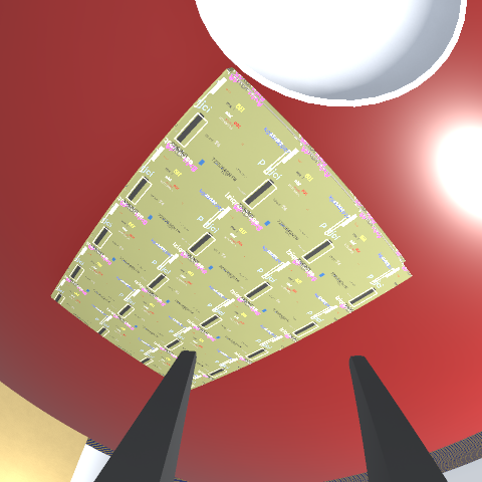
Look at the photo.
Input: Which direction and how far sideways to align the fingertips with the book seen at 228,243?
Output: 2.7 cm left.
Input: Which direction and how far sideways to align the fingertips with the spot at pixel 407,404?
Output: 17.6 cm right.
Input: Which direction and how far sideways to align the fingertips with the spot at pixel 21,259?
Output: 23.8 cm left.
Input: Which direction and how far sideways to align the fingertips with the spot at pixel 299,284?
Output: 1.9 cm right.
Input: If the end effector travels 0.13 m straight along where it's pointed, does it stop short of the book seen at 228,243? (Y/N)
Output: N.
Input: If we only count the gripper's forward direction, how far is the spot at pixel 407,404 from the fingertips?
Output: About 10.8 cm.
